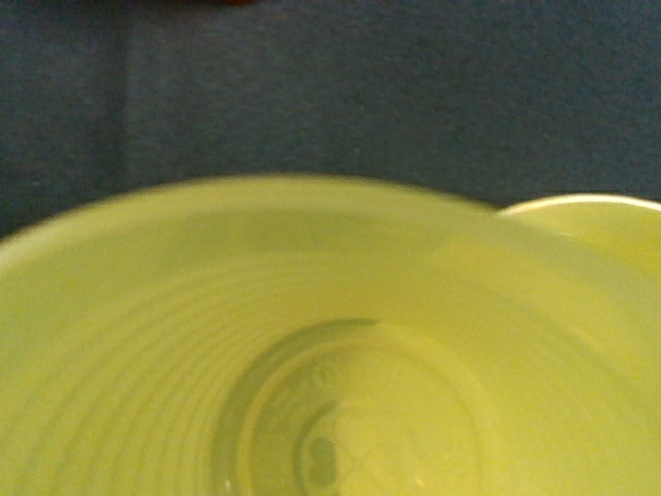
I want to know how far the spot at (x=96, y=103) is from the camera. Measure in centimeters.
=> 20.1 centimeters
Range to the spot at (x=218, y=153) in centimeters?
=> 20.0 centimeters
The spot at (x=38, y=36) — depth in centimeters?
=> 20.1 centimeters
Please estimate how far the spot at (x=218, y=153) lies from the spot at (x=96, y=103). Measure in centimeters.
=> 4.2 centimeters
